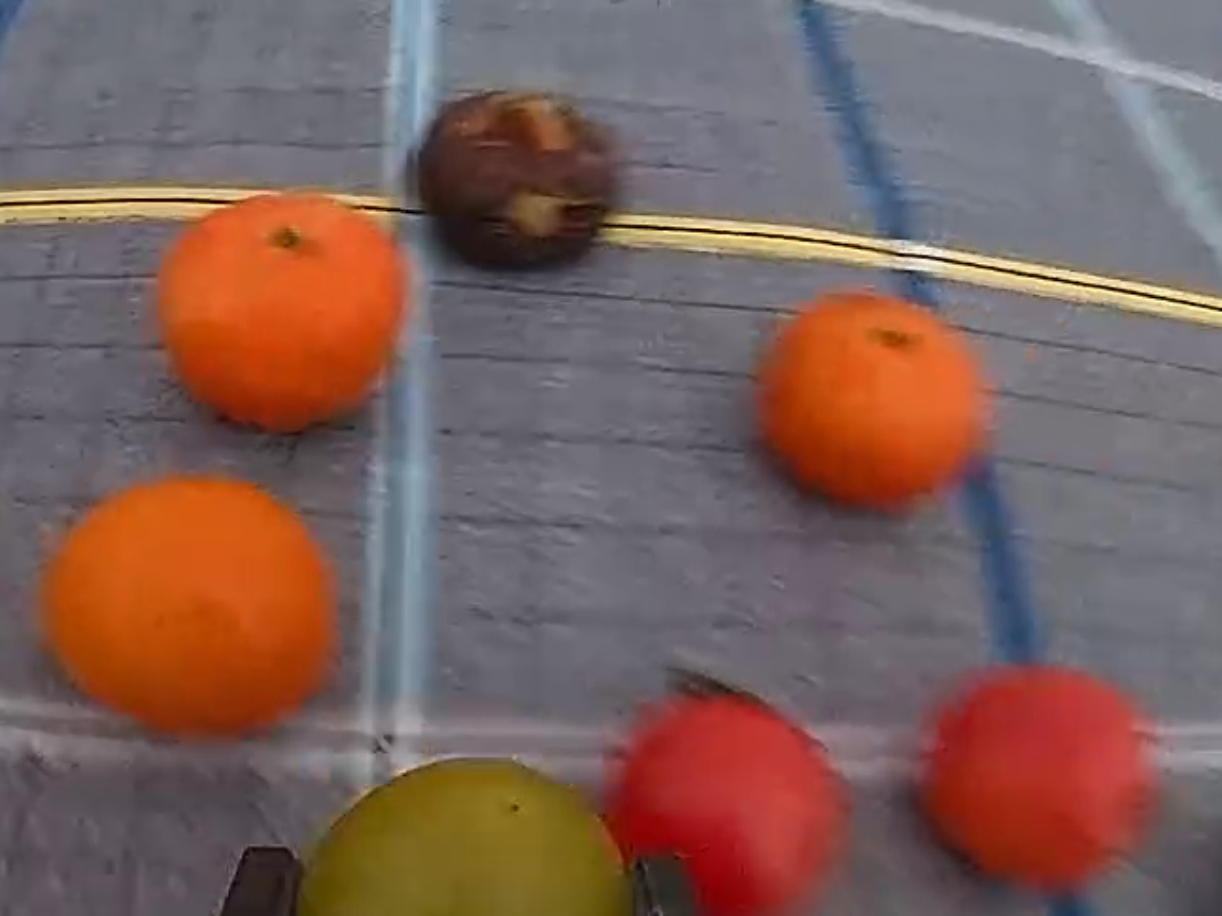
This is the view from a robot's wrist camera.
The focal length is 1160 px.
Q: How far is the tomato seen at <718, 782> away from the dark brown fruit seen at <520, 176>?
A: They're about 0.115 metres apart.
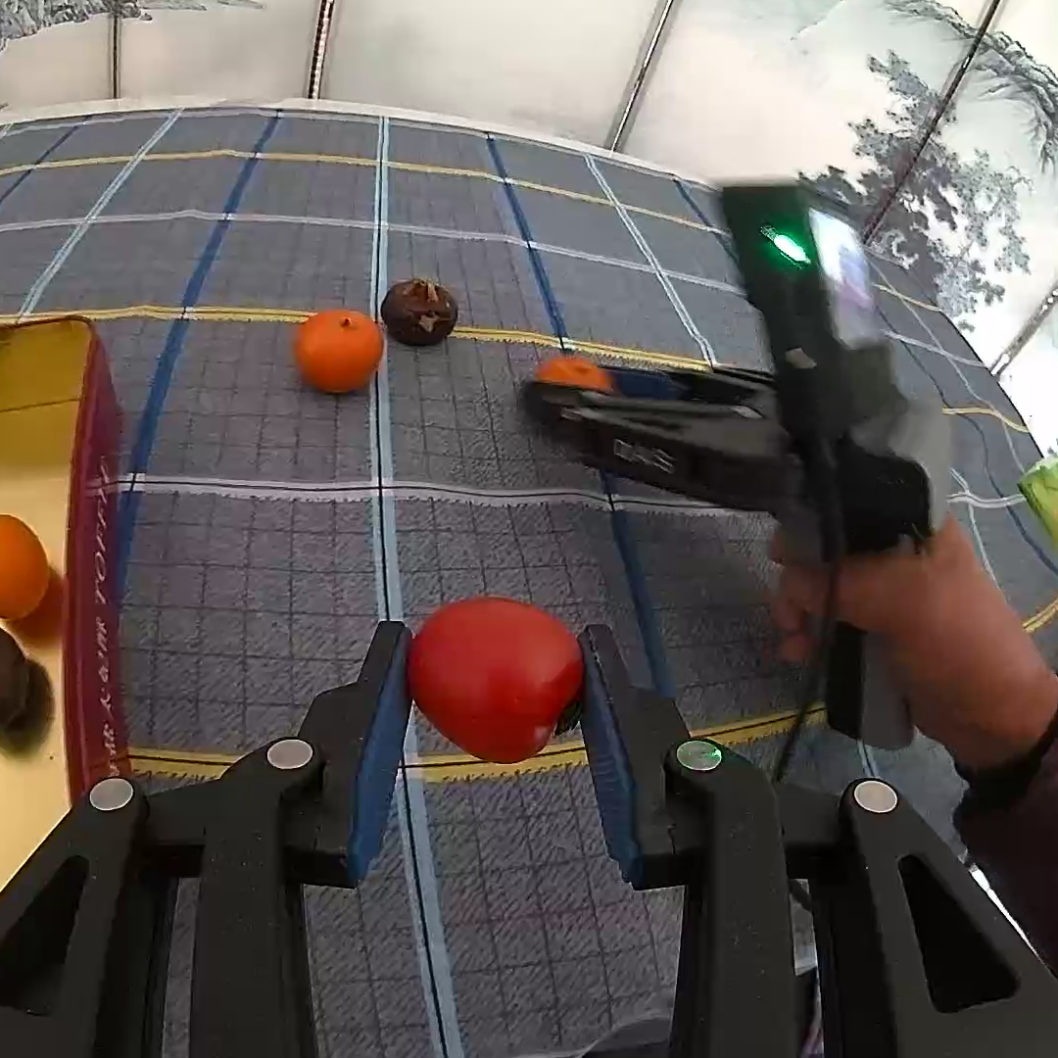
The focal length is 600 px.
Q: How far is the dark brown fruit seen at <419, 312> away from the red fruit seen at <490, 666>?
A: They're about 0.223 metres apart.
